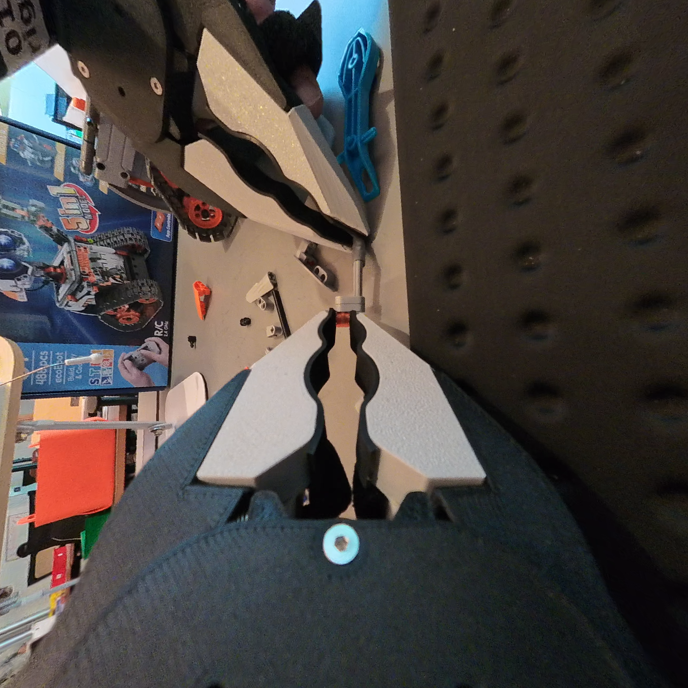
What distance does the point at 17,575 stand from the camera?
346.3cm

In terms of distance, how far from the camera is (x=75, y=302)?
0.366 m

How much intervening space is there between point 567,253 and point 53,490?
6.207 ft

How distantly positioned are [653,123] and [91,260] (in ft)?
1.672

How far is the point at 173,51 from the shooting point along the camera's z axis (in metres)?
0.120

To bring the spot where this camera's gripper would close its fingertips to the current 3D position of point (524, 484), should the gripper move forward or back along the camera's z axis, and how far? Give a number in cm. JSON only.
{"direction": "back", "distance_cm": 9.0}

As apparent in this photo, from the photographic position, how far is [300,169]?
136 millimetres

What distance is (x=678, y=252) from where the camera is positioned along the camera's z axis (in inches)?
2.65

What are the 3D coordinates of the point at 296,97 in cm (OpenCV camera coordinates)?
(-2.1, -10.7, 12.5)

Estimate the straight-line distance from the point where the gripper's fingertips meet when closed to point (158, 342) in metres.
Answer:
0.388

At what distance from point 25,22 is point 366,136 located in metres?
0.141

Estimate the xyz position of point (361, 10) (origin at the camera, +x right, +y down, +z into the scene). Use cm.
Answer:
(1.1, -20.3, 17.6)

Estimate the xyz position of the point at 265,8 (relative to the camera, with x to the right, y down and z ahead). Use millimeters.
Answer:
(-36, -154, 132)

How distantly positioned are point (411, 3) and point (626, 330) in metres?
0.158

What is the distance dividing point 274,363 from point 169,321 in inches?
16.41

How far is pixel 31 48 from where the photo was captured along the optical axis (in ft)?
0.389

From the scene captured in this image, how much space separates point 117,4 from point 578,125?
0.172 meters

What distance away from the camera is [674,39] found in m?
0.069

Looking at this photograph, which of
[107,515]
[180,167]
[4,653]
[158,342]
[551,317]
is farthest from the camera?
[4,653]

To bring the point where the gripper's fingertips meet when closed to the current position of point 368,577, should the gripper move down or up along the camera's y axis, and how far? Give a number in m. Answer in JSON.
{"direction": "down", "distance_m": 0.052}

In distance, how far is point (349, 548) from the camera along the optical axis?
0.165 feet

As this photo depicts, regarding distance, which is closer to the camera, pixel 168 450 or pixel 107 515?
pixel 168 450

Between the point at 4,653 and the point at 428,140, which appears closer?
the point at 428,140

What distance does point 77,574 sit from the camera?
3.127 meters

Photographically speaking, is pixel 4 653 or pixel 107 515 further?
pixel 4 653

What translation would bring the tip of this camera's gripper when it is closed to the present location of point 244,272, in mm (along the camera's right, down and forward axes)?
(-95, -53, 124)

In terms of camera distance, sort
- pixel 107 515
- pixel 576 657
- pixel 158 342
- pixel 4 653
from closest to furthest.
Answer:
1. pixel 576 657
2. pixel 158 342
3. pixel 107 515
4. pixel 4 653
